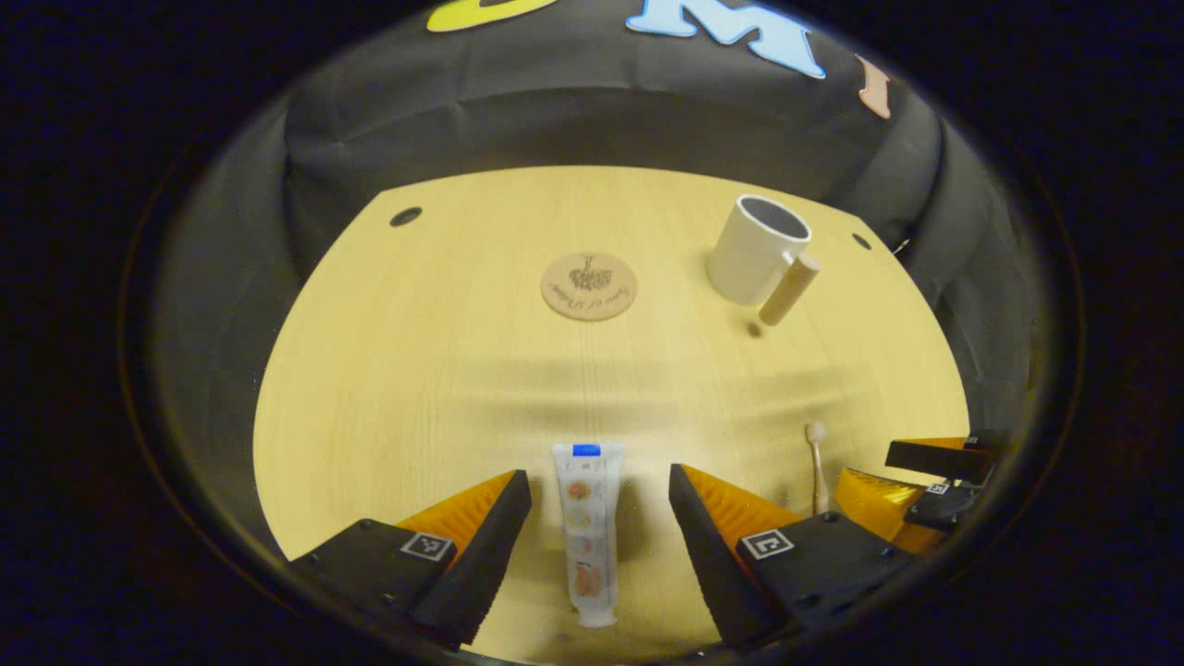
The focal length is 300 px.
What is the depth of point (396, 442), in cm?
17.3
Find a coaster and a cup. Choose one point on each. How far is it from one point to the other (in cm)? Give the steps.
Coaster: pixel (589, 280), depth ≈ 27.5 cm
Cup: pixel (762, 243), depth ≈ 21.4 cm
Difference in the image plane ≈ 15.3 cm
Depth difference = 27.5 - 21.4 = 6.1 cm
Total distance = √(difference in the image plane² + depth difference²) = √(15.3² + 6.1²) = 16.5 cm
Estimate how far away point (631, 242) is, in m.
0.319
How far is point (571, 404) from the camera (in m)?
0.202
